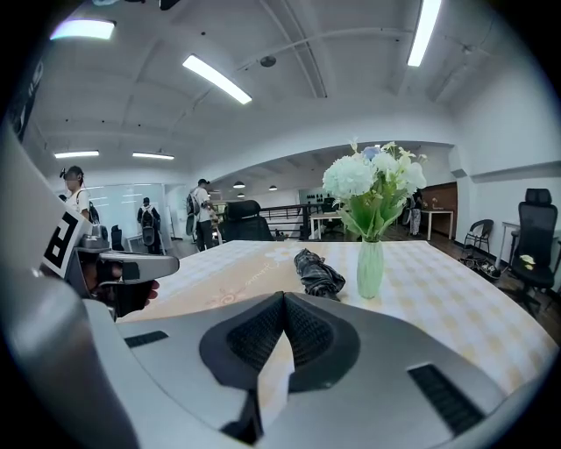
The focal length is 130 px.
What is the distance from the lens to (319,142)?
2576mm

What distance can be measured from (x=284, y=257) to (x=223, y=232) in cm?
67.9

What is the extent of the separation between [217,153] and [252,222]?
13.212 ft

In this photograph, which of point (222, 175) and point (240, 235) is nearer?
point (240, 235)

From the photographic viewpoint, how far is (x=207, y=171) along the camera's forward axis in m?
4.267

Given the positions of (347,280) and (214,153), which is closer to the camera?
(347,280)

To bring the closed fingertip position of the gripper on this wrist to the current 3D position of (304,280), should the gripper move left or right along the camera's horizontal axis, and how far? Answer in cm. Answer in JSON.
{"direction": "right", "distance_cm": 5.6}

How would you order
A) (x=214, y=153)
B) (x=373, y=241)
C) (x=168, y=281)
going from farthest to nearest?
(x=214, y=153)
(x=168, y=281)
(x=373, y=241)

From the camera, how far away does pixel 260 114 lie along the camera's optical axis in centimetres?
292.9

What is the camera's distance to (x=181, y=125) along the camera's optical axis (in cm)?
281.9

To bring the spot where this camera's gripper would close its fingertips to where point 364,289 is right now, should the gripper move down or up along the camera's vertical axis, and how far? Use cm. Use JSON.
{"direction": "down", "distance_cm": 8.7}

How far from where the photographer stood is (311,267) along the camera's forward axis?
1.019 feet

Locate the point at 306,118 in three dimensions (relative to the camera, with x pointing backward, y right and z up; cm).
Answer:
(-256.8, 55.8, 249.1)

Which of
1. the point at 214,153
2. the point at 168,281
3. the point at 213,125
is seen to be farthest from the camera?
the point at 214,153

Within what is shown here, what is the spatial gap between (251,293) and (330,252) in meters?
0.379

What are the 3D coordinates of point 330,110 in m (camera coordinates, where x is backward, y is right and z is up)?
(-2.306, 1.081, 2.561)

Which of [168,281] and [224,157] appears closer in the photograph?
[168,281]

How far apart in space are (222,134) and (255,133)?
139.7cm

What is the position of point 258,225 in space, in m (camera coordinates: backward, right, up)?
(-1.258, -0.233, -0.001)

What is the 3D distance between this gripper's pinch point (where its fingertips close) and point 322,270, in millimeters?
217

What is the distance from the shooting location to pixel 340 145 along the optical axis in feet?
7.882

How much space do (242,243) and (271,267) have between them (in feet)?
1.457

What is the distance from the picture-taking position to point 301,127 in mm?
2663

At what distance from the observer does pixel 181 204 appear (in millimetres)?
4818

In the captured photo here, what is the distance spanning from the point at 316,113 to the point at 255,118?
1674 mm

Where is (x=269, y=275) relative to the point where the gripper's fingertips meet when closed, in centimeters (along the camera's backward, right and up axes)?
(-30.3, -3.4, -10.8)

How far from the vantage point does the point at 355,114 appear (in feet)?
6.932
